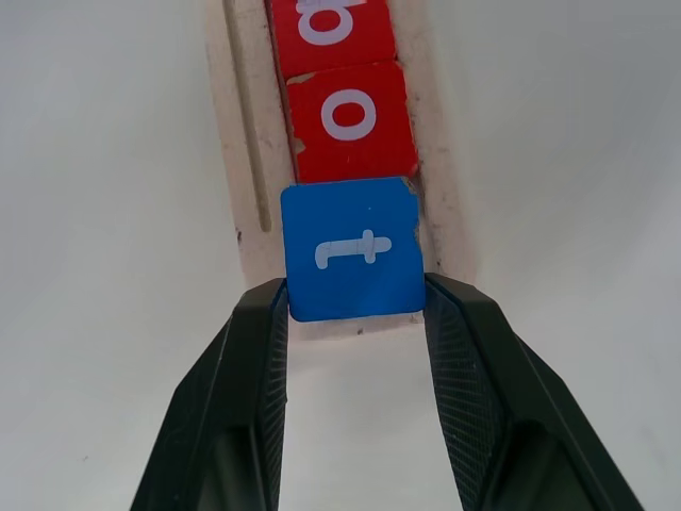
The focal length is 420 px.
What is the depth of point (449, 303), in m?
0.079
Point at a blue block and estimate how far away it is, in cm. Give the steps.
Position in the image: (353, 250)
Opposite edges: (347, 181), (358, 317)
Size in pixels = sqrt((358 - 347)^2 + (317 - 181)^2) = 136 px
True size: about 3.1 cm
Depth = focal length * true size / size in pixels = 420 * 3.1 / 136 = 9.6 cm
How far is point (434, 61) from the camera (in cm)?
12.5
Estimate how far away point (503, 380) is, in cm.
6.1
